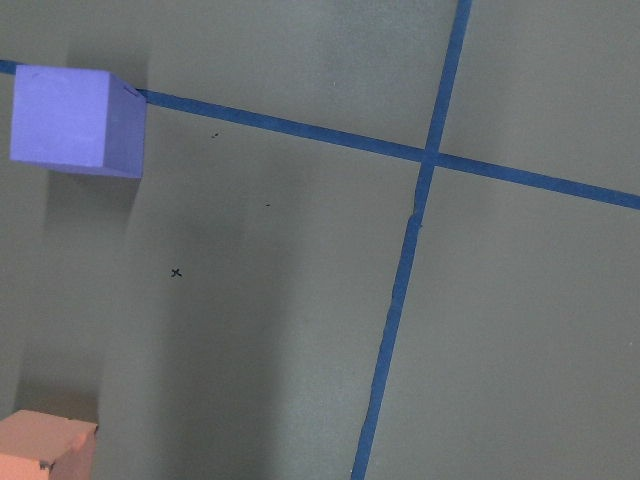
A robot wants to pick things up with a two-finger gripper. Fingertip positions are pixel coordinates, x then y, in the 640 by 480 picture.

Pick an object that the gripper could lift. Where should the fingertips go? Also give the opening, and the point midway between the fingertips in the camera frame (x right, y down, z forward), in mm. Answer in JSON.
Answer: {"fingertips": [[69, 64], [92, 187]], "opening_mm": 85, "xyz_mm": [-164, -77, 314]}

